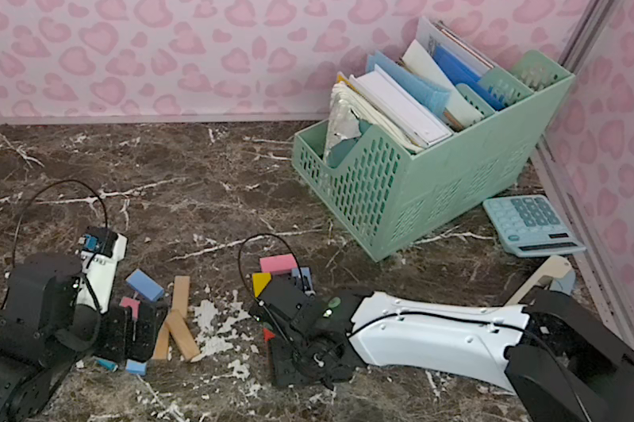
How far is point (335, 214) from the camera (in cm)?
108.0
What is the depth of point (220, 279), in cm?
100.1
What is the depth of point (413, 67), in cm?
98.3
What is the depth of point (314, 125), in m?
1.101
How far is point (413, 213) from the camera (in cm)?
94.9
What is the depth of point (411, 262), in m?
1.021
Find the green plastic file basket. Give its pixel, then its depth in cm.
(390, 197), 89.6 cm
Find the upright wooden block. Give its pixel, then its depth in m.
(182, 281), 0.986 m
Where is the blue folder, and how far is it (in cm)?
(458, 70), 99.5 cm
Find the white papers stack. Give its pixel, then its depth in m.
(360, 97), 0.897 m
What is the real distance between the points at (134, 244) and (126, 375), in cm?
23.5
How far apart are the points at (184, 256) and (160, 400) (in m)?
0.244
